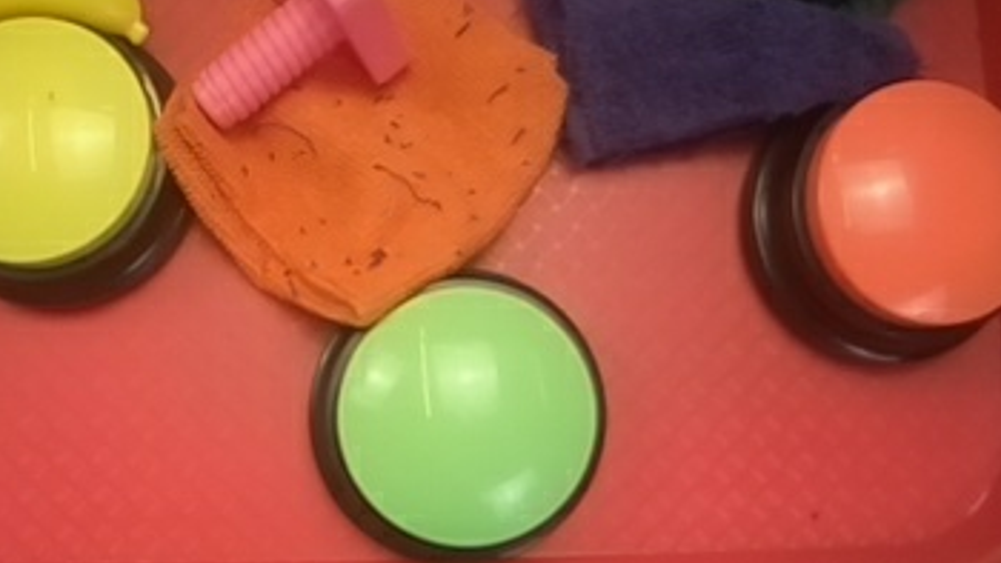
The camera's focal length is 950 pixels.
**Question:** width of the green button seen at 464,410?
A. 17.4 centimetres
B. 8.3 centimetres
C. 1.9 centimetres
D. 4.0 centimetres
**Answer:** B. 8.3 centimetres

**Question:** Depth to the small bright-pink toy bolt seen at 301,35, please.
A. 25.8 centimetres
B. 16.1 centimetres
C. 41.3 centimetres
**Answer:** A. 25.8 centimetres

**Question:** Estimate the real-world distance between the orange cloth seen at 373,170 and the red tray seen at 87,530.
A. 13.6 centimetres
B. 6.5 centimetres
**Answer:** A. 13.6 centimetres

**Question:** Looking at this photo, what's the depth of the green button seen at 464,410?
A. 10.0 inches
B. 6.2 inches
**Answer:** A. 10.0 inches

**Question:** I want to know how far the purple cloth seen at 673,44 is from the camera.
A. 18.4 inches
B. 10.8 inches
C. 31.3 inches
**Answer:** B. 10.8 inches

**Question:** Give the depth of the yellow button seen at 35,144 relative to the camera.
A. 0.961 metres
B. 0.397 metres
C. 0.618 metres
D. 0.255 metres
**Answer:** D. 0.255 metres

